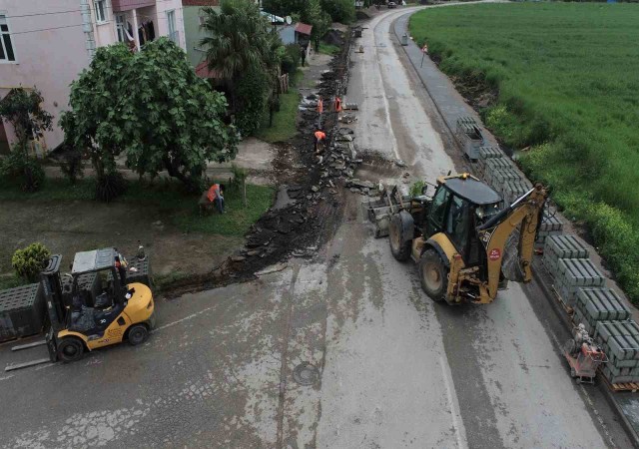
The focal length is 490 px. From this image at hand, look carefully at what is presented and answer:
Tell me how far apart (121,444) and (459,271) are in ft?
23.3

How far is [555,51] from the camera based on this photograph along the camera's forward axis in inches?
1672

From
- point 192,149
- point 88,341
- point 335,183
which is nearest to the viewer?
point 88,341

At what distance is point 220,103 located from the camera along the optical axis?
1486 cm

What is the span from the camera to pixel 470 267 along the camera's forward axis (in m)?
10.5

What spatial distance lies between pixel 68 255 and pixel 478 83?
2779 cm

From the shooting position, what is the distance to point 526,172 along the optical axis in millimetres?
19391

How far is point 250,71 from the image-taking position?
21.3 metres

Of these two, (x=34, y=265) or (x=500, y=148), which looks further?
(x=500, y=148)

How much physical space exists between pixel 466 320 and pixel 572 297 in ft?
7.82

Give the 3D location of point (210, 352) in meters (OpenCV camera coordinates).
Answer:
(-2.22, 2.61, 10.02)

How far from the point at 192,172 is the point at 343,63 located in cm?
2789

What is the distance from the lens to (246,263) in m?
13.1

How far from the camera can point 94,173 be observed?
18.1 meters

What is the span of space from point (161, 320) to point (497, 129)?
19.8m

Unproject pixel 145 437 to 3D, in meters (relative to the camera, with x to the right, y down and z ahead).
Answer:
(-2.88, 3.53, 8.16)

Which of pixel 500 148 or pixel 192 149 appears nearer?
pixel 192 149

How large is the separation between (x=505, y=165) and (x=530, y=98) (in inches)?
398

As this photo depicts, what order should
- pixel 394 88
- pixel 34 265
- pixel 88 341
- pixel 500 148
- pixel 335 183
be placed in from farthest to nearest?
pixel 394 88
pixel 500 148
pixel 335 183
pixel 34 265
pixel 88 341

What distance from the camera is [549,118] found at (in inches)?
873

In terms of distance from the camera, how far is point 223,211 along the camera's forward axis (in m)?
15.4

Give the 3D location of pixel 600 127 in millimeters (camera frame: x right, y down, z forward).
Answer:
(12488, -4326, 21906)

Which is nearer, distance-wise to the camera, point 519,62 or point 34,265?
point 34,265
